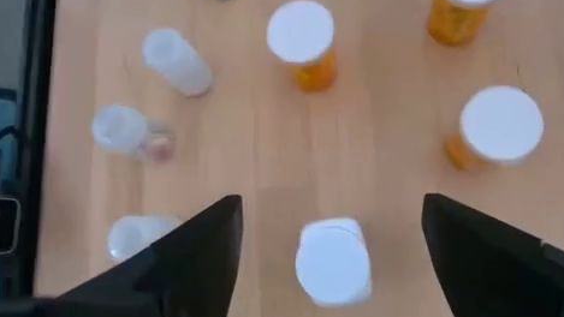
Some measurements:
The distance between the camera and the spot at (57, 107) comes out to 35.7 cm.
The distance between the camera and the spot at (474, 187) comes out to 27.3 cm.
The distance between the camera and the spot at (484, 113) comes out to 22.0 cm.
The distance between the camera and the spot at (309, 311) comes out to 27.9 cm.
The distance between the camera and the spot at (51, 23) comes out to 38.3 cm.
The distance between the camera and the spot at (73, 114) comes out to 35.1 cm.
The depth of the spot at (433, 179) is 28.0 cm.
